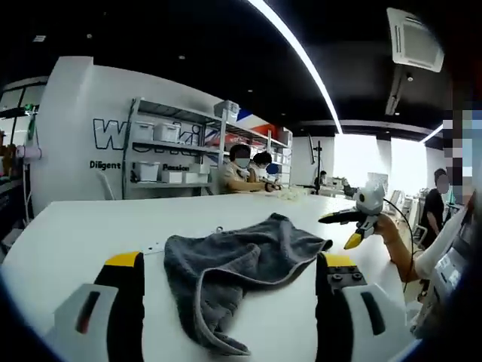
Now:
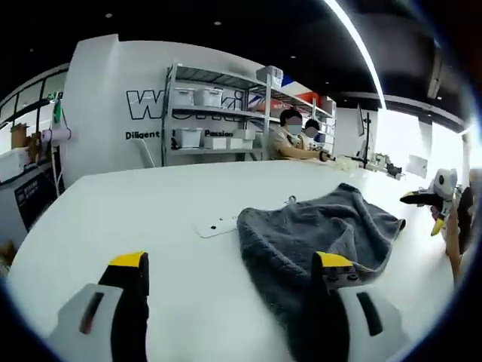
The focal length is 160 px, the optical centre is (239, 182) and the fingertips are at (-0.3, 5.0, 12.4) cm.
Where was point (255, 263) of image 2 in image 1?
[171, 272]
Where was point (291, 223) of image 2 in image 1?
[210, 247]
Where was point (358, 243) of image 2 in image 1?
[267, 262]
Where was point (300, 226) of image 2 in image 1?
[216, 250]
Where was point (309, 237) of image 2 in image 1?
[219, 257]
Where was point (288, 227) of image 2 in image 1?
[206, 250]
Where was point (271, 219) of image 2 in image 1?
[193, 244]
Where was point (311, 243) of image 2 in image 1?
[219, 261]
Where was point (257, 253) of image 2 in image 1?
[172, 265]
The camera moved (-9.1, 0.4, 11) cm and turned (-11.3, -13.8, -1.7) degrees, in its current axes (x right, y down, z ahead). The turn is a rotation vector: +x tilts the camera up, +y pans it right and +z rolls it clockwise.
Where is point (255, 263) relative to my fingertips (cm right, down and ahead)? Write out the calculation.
In image 1: (171, 272)
Lens distortion: too large to triangulate
Depth by eye ≈ 19.4 cm
Right of the camera ≈ 2.2 cm
Down from the camera ≈ 10.8 cm
From the fingertips = (right, down, depth) - fingertips = (2.2, 10.8, 19.4) - (-0.3, 5.0, 12.4) = (2.5, 5.8, 7.0) cm
Between the fingers? no
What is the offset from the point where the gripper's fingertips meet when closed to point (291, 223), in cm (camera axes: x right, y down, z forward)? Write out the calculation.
In image 1: (210, 247)
Lens distortion: too large to triangulate
Depth by eye ≈ 29.4 cm
Right of the camera ≈ 10.2 cm
Down from the camera ≈ 8.1 cm
From the fingertips = (right, down, depth) - fingertips = (10.2, 8.1, 29.4) - (-0.3, 5.0, 12.4) = (10.5, 3.1, 17.0) cm
Between the fingers? no
